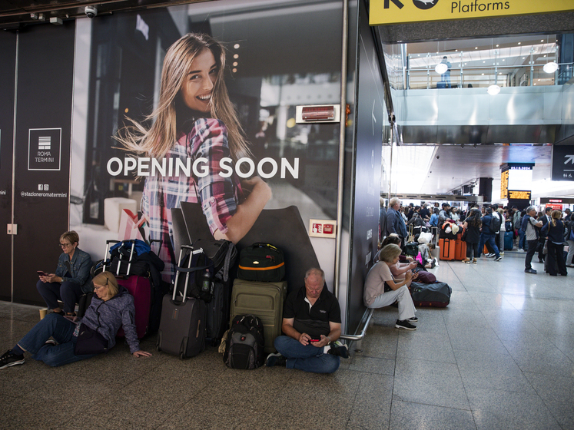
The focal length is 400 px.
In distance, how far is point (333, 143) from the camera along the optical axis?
155 inches

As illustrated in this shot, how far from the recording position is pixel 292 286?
4086mm

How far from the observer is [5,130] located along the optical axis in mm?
5438

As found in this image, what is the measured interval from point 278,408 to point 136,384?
114cm

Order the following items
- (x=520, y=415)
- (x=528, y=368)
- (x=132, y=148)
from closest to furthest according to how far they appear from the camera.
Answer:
(x=520, y=415)
(x=528, y=368)
(x=132, y=148)

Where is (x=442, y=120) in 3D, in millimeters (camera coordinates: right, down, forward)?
(4496, -2713, 11676)

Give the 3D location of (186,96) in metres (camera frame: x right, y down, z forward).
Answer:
(-1.11, -1.31, 4.46)

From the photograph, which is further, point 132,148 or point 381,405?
point 132,148

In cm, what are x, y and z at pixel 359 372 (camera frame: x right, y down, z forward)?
(61, 134, 343)

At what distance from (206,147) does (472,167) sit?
17.3 meters

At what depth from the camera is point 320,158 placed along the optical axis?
13.0 feet

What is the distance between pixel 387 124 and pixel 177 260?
187 inches

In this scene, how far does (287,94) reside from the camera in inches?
161

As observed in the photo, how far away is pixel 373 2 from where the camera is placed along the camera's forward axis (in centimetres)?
396

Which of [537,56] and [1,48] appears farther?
[537,56]

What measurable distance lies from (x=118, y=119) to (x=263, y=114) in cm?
184

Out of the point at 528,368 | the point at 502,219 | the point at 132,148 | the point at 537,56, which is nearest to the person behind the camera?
the point at 528,368

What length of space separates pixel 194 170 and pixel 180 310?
5.07 feet

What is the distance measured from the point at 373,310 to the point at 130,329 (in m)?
2.96

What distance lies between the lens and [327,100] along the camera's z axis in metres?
3.95

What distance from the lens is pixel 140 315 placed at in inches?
159

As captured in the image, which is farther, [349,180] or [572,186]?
[572,186]

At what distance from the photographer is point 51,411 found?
2.62 m
